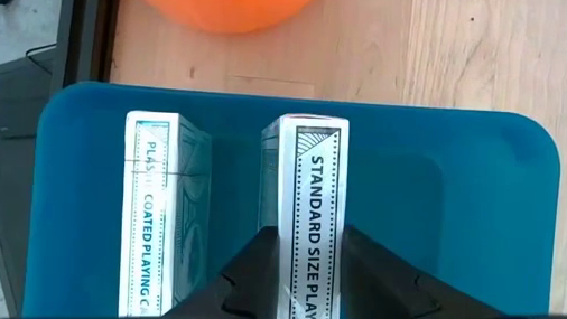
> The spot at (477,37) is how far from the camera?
7.7 inches
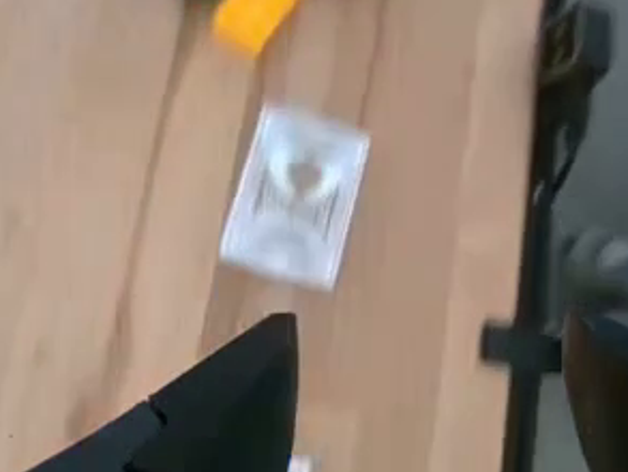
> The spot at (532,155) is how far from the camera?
17.4 inches
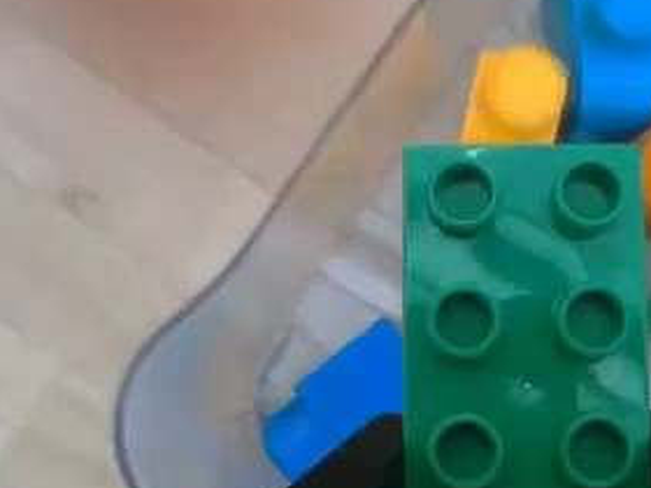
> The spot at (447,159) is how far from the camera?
3.9 inches
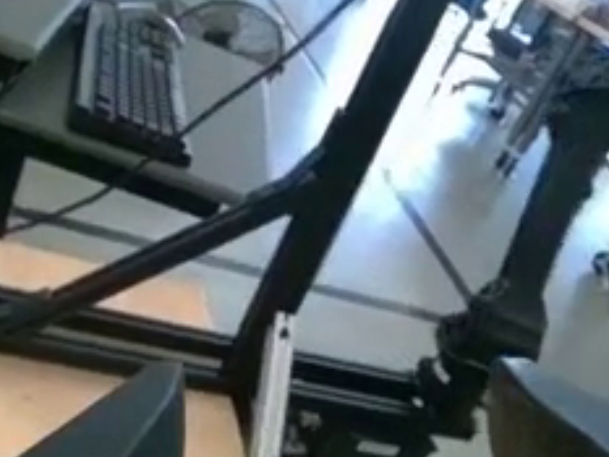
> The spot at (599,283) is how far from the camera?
162.9 inches
